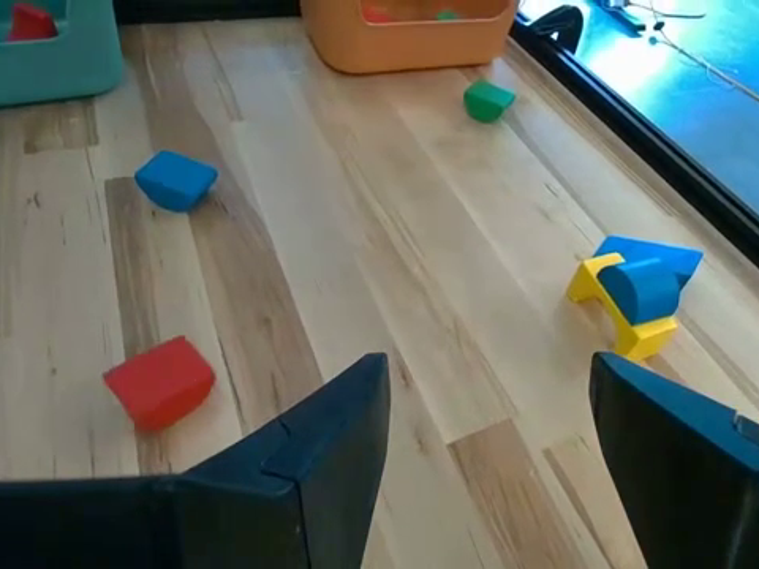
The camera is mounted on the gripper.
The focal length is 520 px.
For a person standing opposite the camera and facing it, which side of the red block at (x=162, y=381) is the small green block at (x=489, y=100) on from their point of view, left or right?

Left

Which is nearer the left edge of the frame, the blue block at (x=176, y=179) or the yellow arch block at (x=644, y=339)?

The blue block

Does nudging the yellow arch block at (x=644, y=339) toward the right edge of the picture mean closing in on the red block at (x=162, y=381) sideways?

No

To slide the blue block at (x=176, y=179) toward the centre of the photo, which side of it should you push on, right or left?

Left

